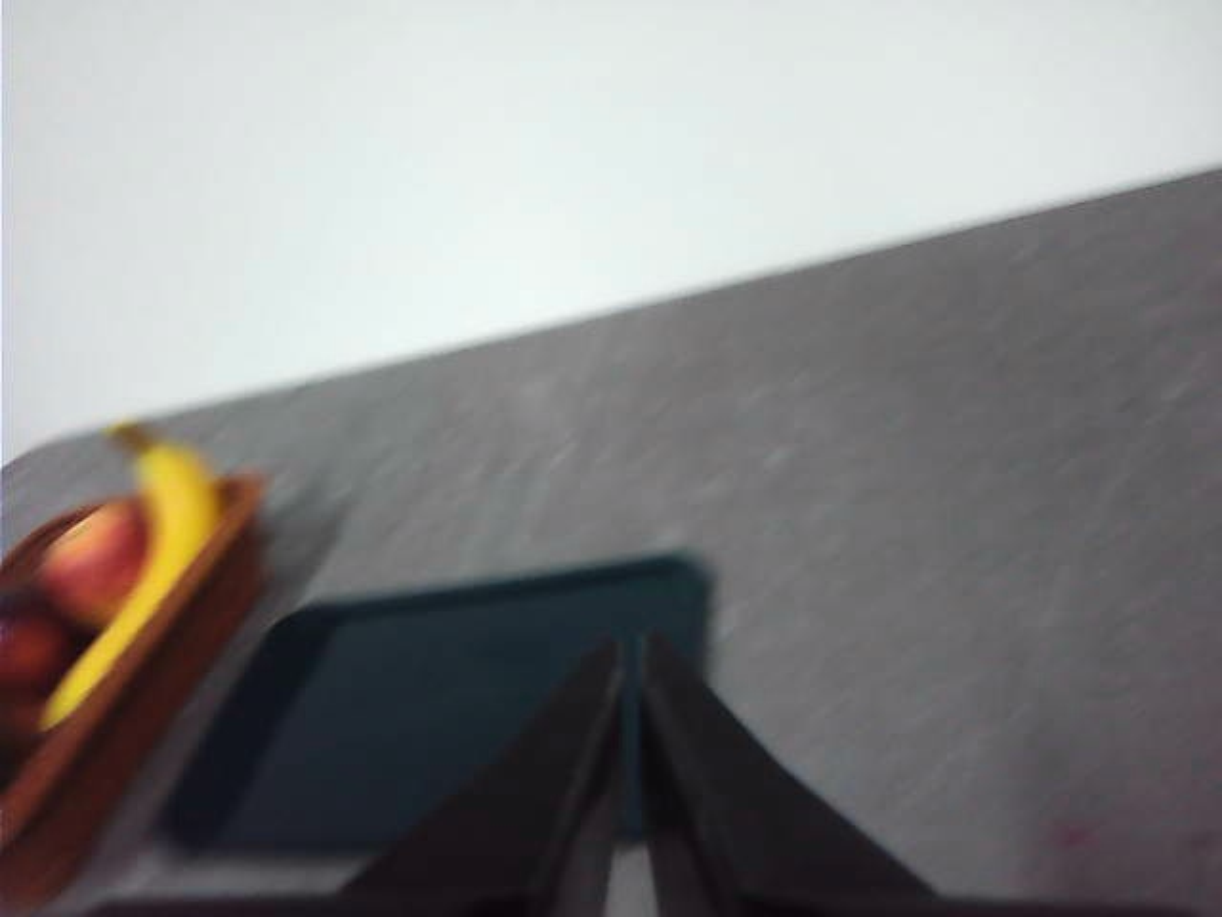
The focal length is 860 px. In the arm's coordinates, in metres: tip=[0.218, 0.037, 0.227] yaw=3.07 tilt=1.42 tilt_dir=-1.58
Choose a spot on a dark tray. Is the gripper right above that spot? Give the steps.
Dark tray: pixel (461, 700)
Going straight down, the gripper lands: below the picture
Offset right in the picture ≈ -0.155 m
Offset up in the picture ≈ 0.208 m
Picture right, in the arm's axes = (cos(yaw), sin(yaw)) = (cos(3.07), sin(3.07)) = (-0.997, 0.072)
Picture up, in the arm's axes = (-sin(yaw), cos(yaw)) = (-0.072, -0.997)
Move = offset right · picture right + offset up · picture up = -0.155 · (-0.997, 0.072) + 0.208 · (-0.072, -0.997) = (0.140, -0.219) m
Goal = tip + move = (0.218, 0.037) + (0.140, -0.219) = (0.358, -0.182) m
Distance to move = √(0.140² + (-0.219)²) = 0.260 m
Lined up (within 0.02 m)? 0.260 ≥ 0.02, so no
